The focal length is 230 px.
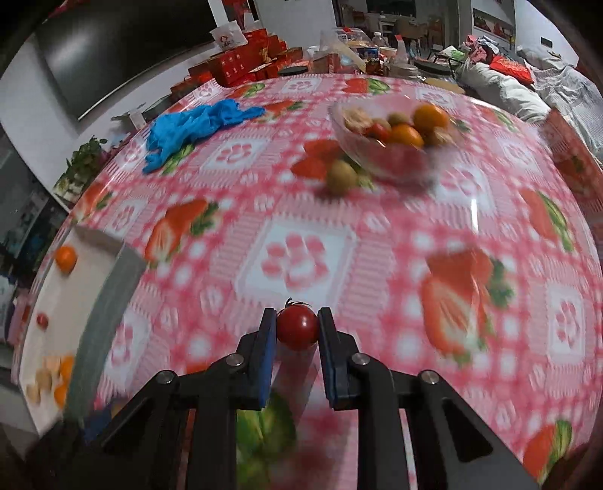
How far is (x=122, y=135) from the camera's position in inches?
49.12

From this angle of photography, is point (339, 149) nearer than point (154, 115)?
Yes

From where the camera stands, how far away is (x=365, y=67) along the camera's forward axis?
420 millimetres

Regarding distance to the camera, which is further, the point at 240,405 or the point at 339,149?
the point at 339,149

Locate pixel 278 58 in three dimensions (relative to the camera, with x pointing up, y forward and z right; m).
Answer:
(2.108, 1.782, -0.178)

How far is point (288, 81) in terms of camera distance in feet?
1.241

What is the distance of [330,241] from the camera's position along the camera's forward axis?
164 mm

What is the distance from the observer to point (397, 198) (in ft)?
0.571

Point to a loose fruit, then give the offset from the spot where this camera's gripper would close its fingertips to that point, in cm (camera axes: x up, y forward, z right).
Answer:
[341,176], offset (9.8, 3.9, 3.4)

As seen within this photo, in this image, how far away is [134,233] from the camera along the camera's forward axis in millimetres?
220

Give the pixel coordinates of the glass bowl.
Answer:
(388, 166)

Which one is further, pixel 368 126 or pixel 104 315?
pixel 368 126

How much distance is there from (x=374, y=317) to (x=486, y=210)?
0.480ft

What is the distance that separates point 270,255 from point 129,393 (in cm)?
16.4

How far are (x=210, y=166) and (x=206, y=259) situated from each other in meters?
0.136

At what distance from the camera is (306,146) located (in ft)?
0.765

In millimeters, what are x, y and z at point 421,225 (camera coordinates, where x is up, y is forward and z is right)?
(24, 157, 96)

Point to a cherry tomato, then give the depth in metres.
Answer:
(297,327), 0.110 metres

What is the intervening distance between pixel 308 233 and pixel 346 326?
0.245ft

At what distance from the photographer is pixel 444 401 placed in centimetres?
5.3
